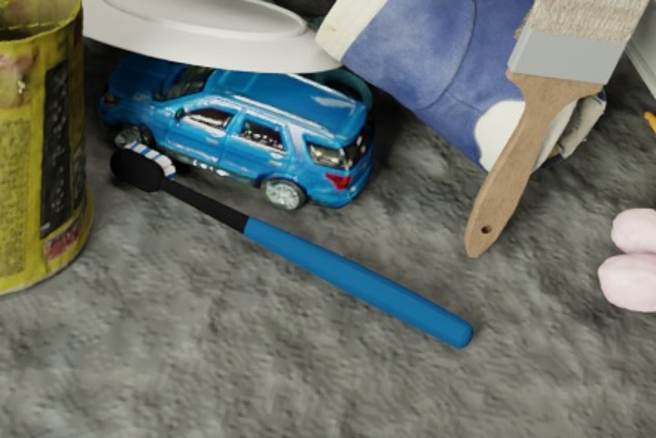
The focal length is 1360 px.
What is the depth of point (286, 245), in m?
0.544
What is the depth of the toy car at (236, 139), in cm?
59.1
